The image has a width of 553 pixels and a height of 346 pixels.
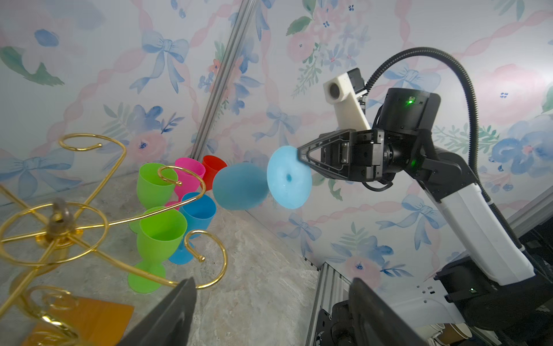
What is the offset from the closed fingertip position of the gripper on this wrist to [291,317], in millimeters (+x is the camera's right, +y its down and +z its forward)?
(56, 317, 451)

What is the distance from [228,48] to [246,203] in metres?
0.63

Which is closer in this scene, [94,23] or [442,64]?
[94,23]

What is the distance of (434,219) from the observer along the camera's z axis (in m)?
0.62

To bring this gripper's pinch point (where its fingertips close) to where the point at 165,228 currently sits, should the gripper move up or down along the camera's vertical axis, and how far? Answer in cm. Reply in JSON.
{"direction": "down", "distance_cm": 5.2}

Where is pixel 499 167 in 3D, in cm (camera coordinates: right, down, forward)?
(62.4, -2.7, 53.1)

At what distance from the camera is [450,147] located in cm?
55.1

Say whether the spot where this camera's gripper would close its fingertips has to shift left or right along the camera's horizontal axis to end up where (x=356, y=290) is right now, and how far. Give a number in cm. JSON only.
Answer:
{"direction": "right", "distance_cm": 3.8}

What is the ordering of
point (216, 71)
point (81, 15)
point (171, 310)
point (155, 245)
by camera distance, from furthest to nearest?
point (216, 71)
point (81, 15)
point (155, 245)
point (171, 310)

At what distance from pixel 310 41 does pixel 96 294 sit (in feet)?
2.70

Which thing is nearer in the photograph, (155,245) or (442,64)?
(155,245)

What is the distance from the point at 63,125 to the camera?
0.44 m

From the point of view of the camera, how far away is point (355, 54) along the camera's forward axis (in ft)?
1.93

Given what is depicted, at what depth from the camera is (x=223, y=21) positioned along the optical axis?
2.098 feet

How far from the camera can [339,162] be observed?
27.6 cm

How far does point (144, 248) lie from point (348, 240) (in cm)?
66.1

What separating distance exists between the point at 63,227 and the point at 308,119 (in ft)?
2.16

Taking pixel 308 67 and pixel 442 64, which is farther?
pixel 308 67

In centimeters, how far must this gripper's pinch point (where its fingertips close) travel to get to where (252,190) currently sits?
22.7

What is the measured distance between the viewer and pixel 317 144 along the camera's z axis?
26.5 cm

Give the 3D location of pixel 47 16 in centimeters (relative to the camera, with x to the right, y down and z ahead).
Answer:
(-39.3, -26.5, 33.9)

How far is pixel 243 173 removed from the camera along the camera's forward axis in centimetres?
32.1

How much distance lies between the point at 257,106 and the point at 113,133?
1.527 ft

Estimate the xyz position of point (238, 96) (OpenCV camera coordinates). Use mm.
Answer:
(-135, -304, 777)

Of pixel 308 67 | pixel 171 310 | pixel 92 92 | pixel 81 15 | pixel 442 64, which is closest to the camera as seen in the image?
pixel 171 310

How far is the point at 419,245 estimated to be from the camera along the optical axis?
653 millimetres

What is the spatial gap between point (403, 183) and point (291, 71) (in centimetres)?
51.2
